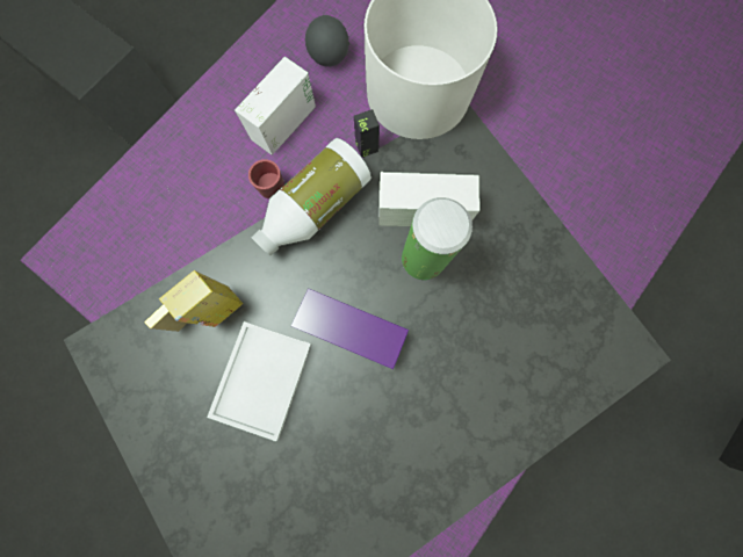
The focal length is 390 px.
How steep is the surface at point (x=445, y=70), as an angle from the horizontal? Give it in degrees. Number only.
0
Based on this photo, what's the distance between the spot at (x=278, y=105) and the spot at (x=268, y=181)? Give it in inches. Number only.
4
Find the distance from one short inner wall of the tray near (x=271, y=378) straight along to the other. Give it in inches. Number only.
4
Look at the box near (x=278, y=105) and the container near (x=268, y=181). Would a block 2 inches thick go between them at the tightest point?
nope
